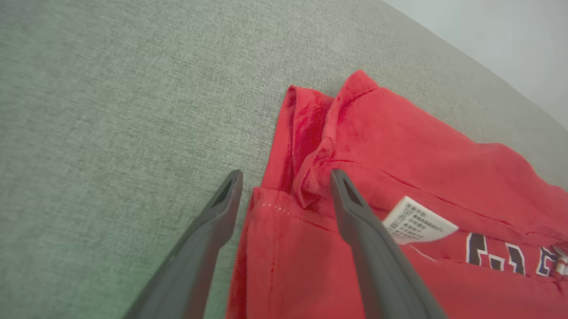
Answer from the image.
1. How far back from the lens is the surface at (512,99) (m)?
0.326
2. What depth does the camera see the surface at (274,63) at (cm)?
14.9
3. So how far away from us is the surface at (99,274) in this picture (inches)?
3.3
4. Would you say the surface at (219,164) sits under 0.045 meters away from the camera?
no
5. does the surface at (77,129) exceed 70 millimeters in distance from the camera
yes
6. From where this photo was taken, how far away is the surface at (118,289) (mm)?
85
